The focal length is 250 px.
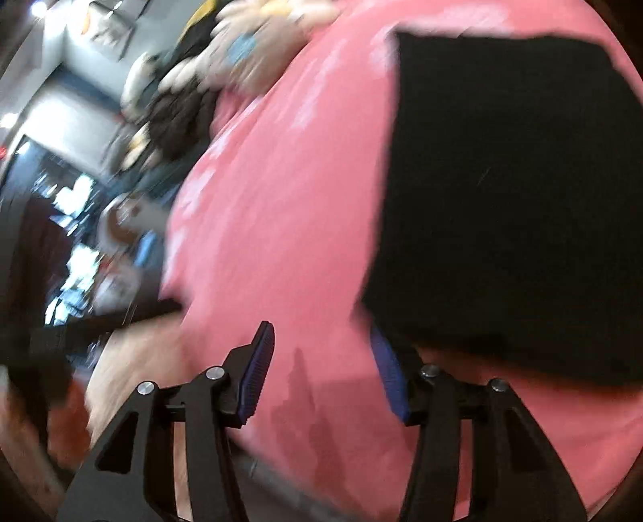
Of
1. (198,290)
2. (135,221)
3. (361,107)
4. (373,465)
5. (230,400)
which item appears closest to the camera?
(230,400)

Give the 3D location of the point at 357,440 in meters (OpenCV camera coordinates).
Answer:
(0.021, 0.105, 0.115)

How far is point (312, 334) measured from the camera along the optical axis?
0.519 ft

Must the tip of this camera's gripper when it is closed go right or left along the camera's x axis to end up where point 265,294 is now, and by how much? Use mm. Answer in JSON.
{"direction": "left", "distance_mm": 47}

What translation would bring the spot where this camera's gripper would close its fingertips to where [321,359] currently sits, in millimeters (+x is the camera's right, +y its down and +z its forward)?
(-1, 26, 19)

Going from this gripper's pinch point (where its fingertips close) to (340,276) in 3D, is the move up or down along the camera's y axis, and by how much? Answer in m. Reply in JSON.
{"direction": "up", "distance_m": 0.027}

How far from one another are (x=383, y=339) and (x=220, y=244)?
24.2 centimetres

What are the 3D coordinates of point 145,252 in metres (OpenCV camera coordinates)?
(-1.662, -0.088, 1.900)

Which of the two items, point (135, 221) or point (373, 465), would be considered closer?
point (373, 465)

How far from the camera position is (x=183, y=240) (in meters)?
0.43

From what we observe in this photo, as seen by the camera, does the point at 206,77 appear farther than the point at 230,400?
Yes

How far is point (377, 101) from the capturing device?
177 mm

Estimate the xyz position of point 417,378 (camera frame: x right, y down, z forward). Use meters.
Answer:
(0.032, 0.039, 0.071)

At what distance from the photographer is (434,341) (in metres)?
0.11

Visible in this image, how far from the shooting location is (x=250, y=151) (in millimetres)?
324

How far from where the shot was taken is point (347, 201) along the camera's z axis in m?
0.17

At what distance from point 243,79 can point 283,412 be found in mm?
751

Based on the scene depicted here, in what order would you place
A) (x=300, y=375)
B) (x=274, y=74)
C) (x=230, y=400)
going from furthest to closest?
(x=274, y=74) → (x=300, y=375) → (x=230, y=400)

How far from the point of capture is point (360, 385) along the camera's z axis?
0.13 m

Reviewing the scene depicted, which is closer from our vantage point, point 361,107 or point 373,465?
point 373,465

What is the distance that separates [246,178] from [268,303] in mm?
179

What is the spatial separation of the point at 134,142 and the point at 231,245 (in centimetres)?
238.5

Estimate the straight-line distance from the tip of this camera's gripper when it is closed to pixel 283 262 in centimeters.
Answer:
7.8

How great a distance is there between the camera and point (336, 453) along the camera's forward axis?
0.12 metres

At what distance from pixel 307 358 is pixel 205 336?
155mm

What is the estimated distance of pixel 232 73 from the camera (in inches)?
20.50

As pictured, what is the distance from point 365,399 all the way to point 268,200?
7.47 inches
